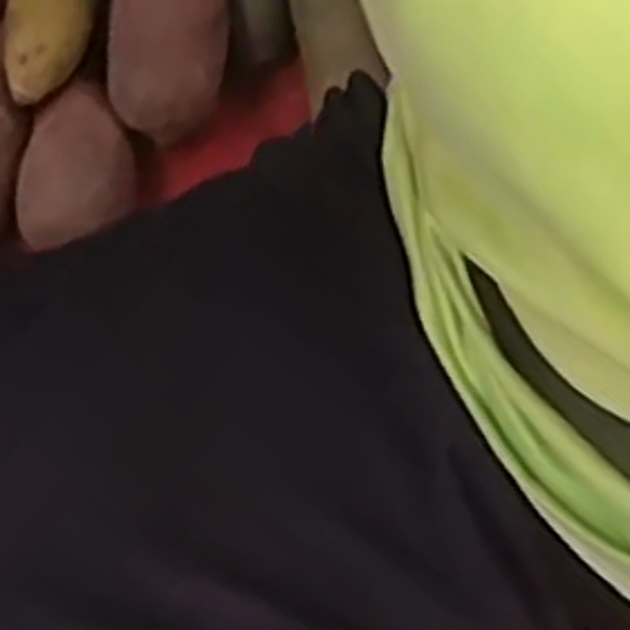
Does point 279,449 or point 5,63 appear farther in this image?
point 5,63

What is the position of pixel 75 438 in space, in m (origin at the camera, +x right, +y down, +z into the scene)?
(-0.062, 0.032, 0.354)

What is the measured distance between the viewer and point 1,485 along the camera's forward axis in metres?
0.342

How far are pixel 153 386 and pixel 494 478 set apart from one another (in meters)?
0.111

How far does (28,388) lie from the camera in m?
0.354

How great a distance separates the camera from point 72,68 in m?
0.861

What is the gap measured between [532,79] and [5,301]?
0.163m

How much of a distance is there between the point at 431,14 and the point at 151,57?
1.846 ft

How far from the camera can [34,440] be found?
34.9 centimetres

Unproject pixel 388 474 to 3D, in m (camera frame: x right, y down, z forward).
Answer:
(0.021, 0.046, 0.391)

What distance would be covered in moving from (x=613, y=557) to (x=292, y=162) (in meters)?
0.162

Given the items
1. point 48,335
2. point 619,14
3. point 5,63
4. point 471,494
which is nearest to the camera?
point 619,14

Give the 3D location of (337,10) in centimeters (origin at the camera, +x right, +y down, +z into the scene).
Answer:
(1.4, -19.5, 84.2)

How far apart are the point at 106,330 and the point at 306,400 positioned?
60mm

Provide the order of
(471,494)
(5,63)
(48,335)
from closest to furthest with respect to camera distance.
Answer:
(48,335)
(471,494)
(5,63)

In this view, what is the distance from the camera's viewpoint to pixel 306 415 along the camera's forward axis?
382 millimetres

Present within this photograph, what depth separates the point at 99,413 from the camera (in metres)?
0.358

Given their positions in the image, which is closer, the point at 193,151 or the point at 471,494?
the point at 471,494

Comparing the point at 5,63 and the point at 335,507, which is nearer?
the point at 335,507

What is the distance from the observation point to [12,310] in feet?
1.206

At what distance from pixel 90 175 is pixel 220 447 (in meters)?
0.472

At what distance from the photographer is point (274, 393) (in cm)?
37.9

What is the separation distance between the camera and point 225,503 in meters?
0.368
